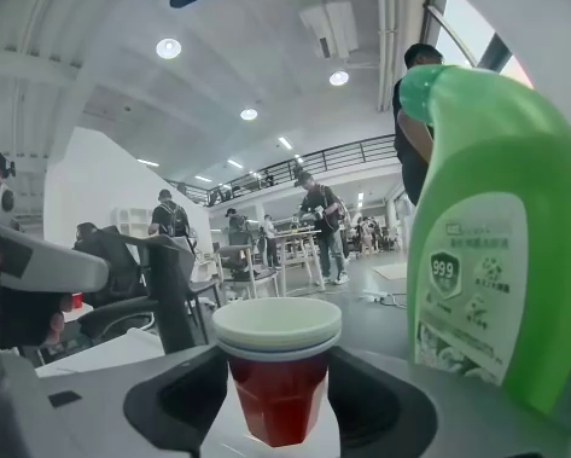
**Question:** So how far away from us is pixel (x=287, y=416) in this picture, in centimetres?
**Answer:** Pixel (x=287, y=416) sits about 6.4 cm away.

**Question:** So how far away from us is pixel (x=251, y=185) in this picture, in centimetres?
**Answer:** Pixel (x=251, y=185) sits about 694.5 cm away.

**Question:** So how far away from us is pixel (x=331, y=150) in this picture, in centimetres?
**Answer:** Pixel (x=331, y=150) sits about 567.2 cm away.

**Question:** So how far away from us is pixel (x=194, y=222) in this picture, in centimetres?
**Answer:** Pixel (x=194, y=222) sits about 490.1 cm away.

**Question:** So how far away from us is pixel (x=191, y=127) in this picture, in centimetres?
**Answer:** Pixel (x=191, y=127) sits about 584.6 cm away.

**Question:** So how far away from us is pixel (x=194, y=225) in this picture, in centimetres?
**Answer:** Pixel (x=194, y=225) sits about 487.3 cm away.

